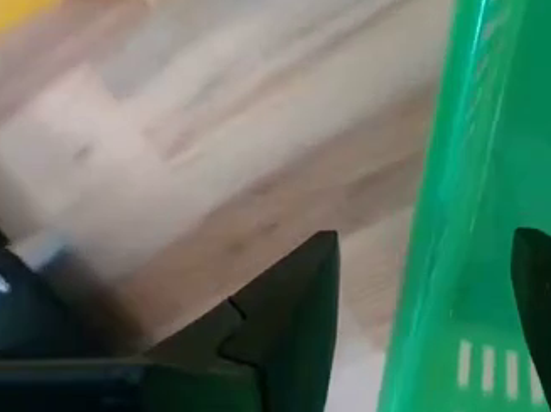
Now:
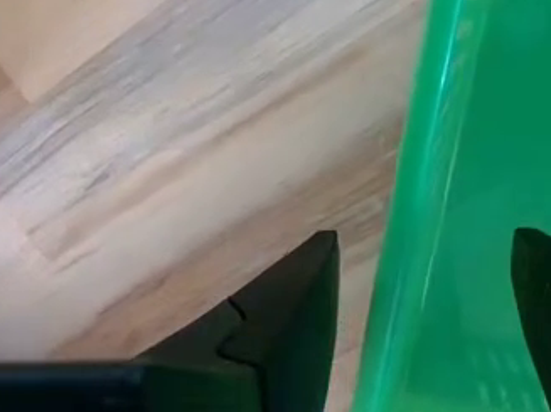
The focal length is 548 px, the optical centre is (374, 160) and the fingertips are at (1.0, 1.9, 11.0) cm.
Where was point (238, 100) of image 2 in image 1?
[350, 5]
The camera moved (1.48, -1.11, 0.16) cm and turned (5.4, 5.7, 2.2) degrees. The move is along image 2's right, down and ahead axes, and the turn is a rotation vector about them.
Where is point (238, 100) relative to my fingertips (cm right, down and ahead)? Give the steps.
Same point in image 1: (350, 5)
Lens distortion: small
Without the rotation = (350, 5) rotated by (-5.4, -5.7, -2.2) degrees = (291, 60)
Disparity in x = 291 - 238 = 53 px
Pixels from centre = 291 - 374 = -83 px
Depth = (focal length * move right - pixels from centre * move ahead) / disparity = (548 * 1.48 - (-83) * 0.16) / 53 = (811.04 - (-13.28)) / 53 = 824.32 / 53 = 15.6 cm
Right of the camera = (x - centre x) * depth / focal length = (238 - 374) * 15.6 / 548 = -3.9 cm
Down from the camera = (y - centre y) * depth / focal length = (100 - 160) * 15.6 / 548 = -1.7 cm
Offset = (right, down, depth) - fingertips = (-3.9, -1.7, 15.6) - (1.0, 1.9, 11.0) = (-4.9, -3.6, 4.6) cm
Between the fingers? no
